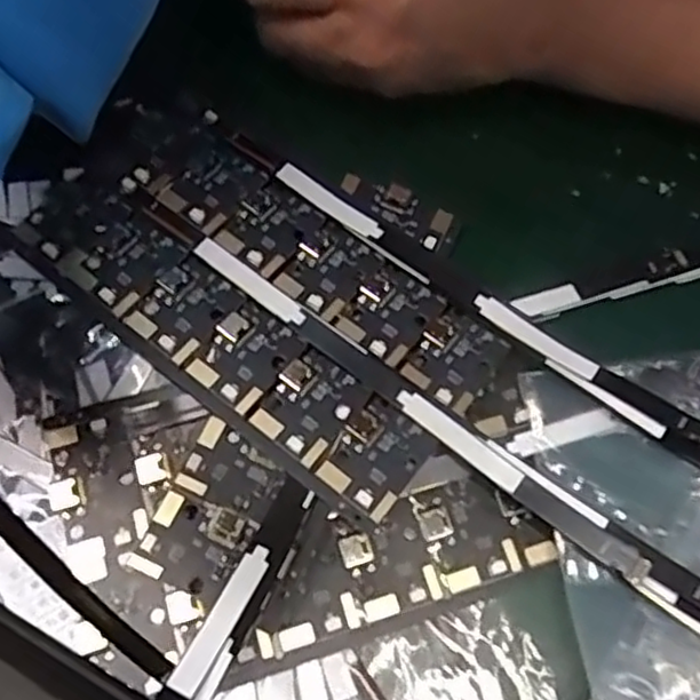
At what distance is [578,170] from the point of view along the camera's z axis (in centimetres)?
24.1

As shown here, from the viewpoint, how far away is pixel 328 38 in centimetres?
21.2

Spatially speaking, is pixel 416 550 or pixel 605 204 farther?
pixel 605 204

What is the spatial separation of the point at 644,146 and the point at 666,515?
0.12 meters

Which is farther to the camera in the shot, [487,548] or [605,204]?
[605,204]

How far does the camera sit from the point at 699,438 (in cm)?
19.3

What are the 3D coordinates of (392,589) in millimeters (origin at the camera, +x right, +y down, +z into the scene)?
(11, 61, 192)

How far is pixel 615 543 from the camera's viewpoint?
0.18 meters

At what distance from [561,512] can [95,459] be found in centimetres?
12.1

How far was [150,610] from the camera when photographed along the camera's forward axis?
187 millimetres

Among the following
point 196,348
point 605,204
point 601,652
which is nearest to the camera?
point 601,652

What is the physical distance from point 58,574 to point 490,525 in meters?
0.11

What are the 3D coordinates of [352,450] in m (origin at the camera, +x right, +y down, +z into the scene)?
(0.001, 0.026, 0.195)

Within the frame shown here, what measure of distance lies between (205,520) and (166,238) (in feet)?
0.27

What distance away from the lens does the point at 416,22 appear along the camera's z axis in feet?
0.68

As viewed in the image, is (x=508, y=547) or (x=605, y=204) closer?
(x=508, y=547)

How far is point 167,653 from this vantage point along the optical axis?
0.602ft

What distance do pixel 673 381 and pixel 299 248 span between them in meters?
0.11

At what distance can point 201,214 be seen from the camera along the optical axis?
221 millimetres

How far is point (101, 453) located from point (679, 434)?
15.2cm

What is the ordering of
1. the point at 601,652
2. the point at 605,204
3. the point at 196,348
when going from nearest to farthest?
the point at 601,652 < the point at 196,348 < the point at 605,204

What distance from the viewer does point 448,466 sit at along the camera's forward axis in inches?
7.91

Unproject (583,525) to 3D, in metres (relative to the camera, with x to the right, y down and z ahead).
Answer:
(0.057, 0.043, 0.185)
